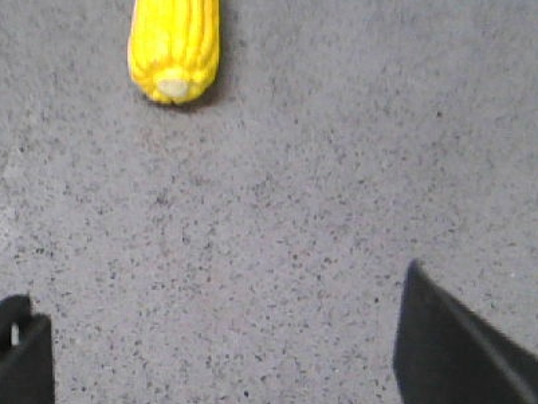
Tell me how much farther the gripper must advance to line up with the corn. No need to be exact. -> about 254 millimetres
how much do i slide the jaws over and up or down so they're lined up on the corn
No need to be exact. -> left: 22 millimetres / up: 3 millimetres
